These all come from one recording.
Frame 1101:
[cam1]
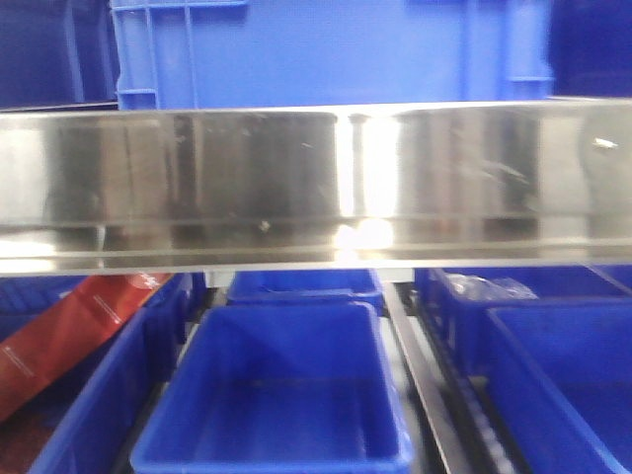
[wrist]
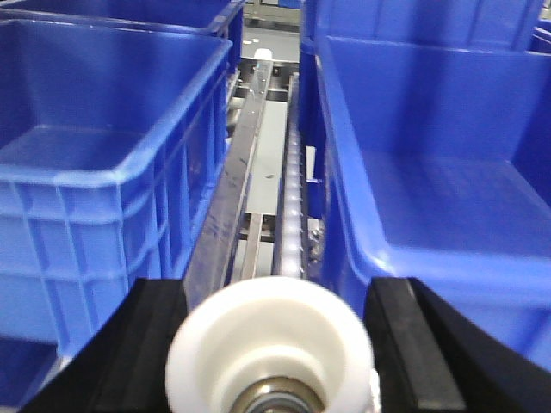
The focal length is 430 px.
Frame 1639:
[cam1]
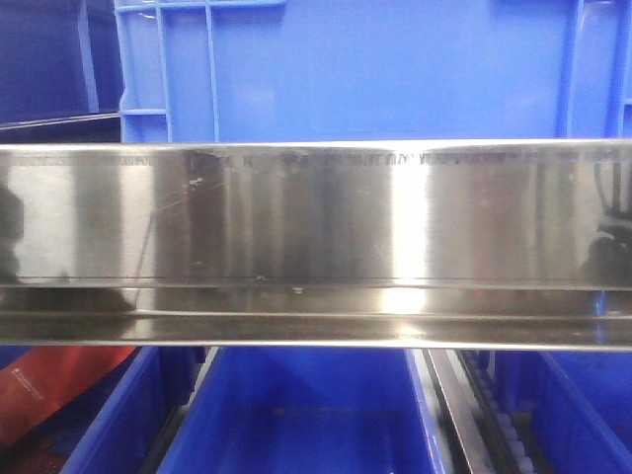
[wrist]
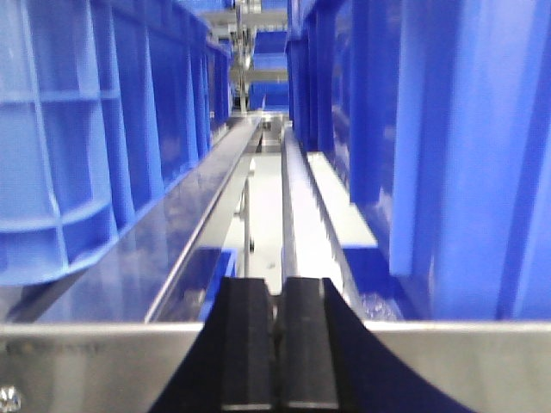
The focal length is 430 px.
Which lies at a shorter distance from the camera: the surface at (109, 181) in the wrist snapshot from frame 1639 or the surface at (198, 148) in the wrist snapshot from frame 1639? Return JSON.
{"estimate": "surface at (109, 181) in the wrist snapshot from frame 1639"}
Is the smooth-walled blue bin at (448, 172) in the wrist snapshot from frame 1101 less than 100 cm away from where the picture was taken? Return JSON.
{"estimate": true}
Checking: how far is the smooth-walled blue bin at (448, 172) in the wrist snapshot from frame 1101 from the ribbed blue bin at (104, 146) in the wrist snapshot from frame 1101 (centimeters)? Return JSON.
{"estimate_cm": 49.7}
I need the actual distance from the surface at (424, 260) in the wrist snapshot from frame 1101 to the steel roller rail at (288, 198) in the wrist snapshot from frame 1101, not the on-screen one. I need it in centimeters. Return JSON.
{"estimate_cm": 43.4}
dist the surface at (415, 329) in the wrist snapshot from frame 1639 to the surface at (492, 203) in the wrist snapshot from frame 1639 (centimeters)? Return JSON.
{"estimate_cm": 5.9}
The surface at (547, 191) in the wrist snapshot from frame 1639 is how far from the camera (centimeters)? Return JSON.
{"estimate_cm": 15.7}
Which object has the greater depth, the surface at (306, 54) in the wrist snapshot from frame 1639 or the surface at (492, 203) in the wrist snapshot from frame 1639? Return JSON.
{"estimate": "surface at (306, 54) in the wrist snapshot from frame 1639"}
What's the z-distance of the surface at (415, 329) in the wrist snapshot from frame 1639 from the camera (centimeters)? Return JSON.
{"estimate_cm": 17.4}
